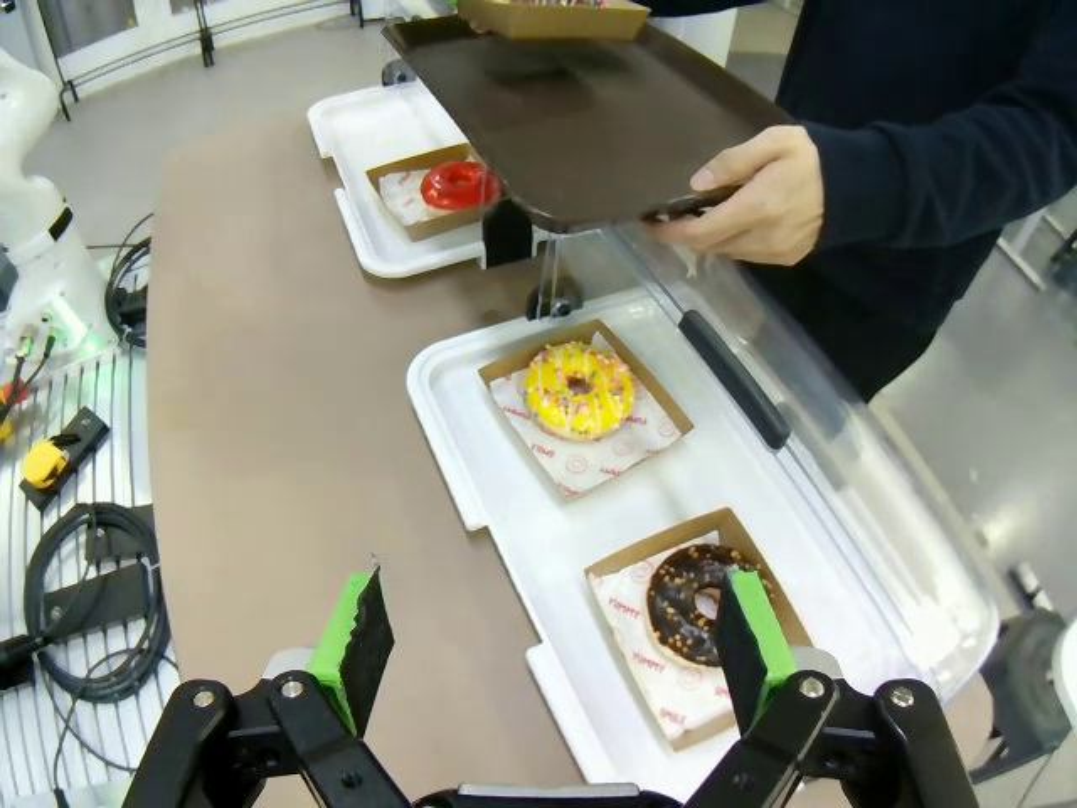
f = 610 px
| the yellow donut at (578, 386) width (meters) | 0.094 |
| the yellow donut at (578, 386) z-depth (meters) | 0.511 |
